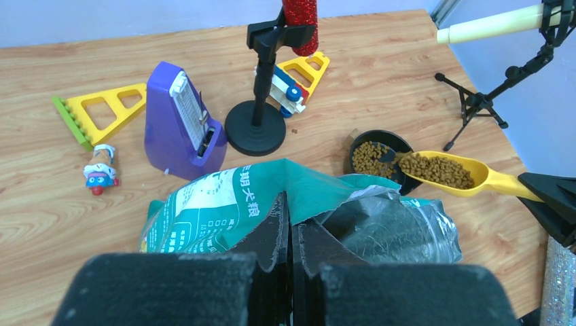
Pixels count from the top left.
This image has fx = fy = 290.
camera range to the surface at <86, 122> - 46 cm
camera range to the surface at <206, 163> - 43 cm
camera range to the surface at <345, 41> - 67 cm
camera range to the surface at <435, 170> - 44 cm
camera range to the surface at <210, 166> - 45 cm
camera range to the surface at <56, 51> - 52 cm
